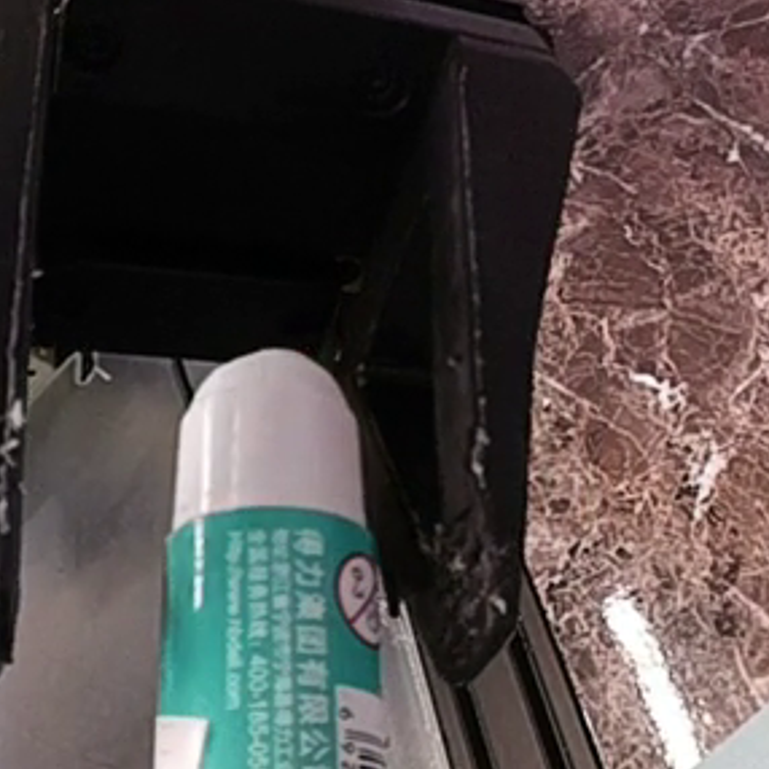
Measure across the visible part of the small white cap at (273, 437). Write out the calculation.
Real size: about 1.9 cm
Endpoints: (181, 440), (359, 435)
Size in pixels = sqrt((359 - 181)^2 + (440 - 435)^2) = 178 px
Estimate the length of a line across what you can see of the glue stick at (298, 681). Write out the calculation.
Real size: about 2.1 cm
Endpoints: (162, 681), (380, 681)
Size in pixels = 380 - 162 = 218 px
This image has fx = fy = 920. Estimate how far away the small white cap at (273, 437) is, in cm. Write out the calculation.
Depth = focal length * real size / size in pixels = 920 * 1.9 / 178 = 9.8 cm
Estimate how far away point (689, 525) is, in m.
0.31
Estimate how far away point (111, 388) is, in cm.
71.7
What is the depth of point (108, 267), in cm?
14.4
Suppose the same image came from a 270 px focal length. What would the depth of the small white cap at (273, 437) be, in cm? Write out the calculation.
Depth = focal length * real size / size in pixels = 270 * 1.9 / 178 = 2.9 cm
